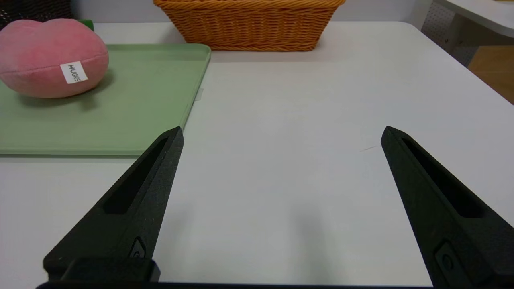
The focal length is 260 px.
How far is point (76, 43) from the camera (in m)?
0.304
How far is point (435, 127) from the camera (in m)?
0.294
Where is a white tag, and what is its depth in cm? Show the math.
Position in the image: (72, 68)
Endpoints: (64, 75), (82, 69)
Span in the image = √((82 - 64)² + (75 - 69)²) = 19 px
Actual span ≈ 2.0 cm
Distance = focal length · actual span / span in the image = 260 · 2.0 / 19 = 27.4 cm
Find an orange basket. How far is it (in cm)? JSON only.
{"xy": [252, 25], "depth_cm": 40.9}
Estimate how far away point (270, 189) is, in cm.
23.2
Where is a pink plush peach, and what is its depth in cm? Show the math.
Position in the image: (54, 54)
Endpoints: (54, 19), (54, 97)
Span in the image = 97 - 19 = 78 px
Actual span ≈ 9.4 cm
Distance = focal length · actual span / span in the image = 260 · 9.4 / 78 = 31.3 cm
